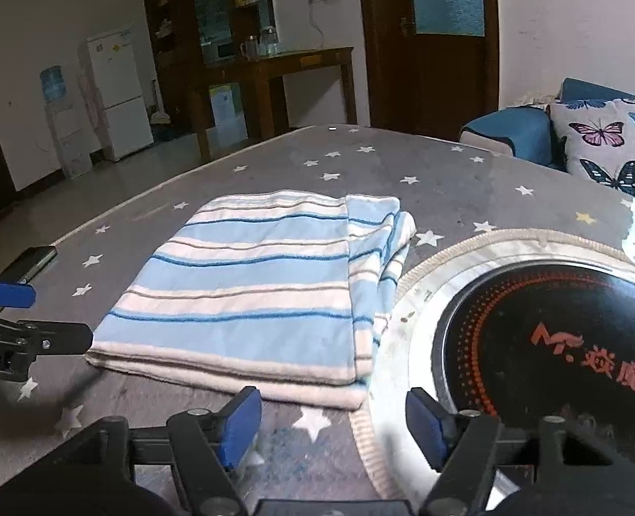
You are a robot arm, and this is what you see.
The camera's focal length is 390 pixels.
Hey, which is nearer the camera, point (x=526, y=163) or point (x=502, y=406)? Point (x=502, y=406)
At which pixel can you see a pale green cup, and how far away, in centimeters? Not in view
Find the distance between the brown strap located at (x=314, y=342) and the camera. Brown strap not found
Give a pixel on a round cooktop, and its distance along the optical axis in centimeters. (x=589, y=357), 20.2 cm
